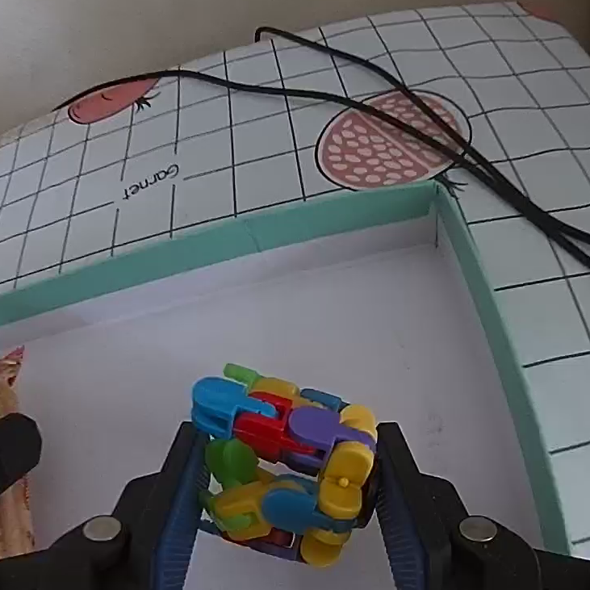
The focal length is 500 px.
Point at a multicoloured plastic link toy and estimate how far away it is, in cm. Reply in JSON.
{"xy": [303, 517], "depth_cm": 9.8}
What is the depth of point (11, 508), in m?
0.13
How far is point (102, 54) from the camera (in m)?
0.33
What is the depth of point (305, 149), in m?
0.21
